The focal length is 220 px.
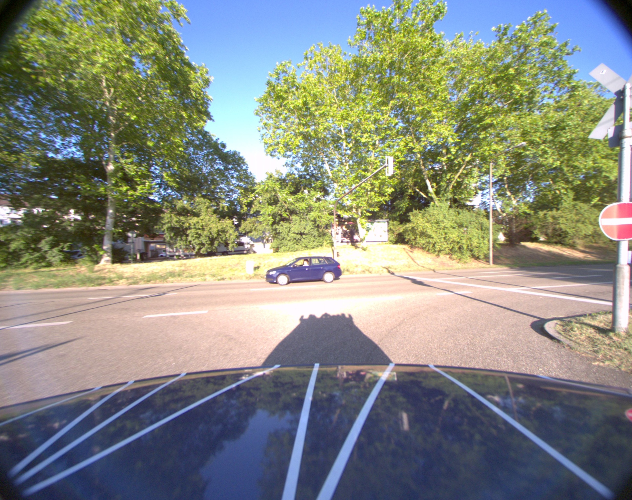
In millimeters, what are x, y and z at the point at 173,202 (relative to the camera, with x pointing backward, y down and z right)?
(-20068, -4482, -13009)

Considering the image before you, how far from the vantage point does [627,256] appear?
27.0 m

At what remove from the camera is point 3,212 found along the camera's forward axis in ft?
176

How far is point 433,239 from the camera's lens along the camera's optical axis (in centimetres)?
2152

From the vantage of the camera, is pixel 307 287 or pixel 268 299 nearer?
pixel 268 299

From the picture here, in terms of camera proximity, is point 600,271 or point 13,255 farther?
point 13,255

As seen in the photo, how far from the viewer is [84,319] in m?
5.99

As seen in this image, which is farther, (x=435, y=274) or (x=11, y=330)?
(x=435, y=274)

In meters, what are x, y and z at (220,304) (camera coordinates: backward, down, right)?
(-7.67, 1.79, -3.36)

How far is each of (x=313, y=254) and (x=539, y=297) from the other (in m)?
15.1

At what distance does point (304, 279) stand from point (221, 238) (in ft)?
47.3

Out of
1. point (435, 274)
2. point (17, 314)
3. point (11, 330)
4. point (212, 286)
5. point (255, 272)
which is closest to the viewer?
point (11, 330)

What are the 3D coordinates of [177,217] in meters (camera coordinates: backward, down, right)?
(-19.56, -3.06, -12.33)

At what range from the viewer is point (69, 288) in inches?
453

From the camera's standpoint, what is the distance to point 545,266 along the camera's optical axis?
65.7ft

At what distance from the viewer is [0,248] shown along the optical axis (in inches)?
745

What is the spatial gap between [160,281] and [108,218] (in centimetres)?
1195

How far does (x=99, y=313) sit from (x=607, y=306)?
15001 mm

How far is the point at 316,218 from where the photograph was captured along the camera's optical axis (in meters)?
21.6

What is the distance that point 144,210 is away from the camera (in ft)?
71.7

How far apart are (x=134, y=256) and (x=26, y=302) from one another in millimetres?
34110

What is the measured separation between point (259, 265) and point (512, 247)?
95.3ft

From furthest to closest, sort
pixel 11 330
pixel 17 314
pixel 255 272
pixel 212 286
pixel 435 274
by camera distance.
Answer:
pixel 435 274 > pixel 255 272 > pixel 212 286 > pixel 17 314 > pixel 11 330
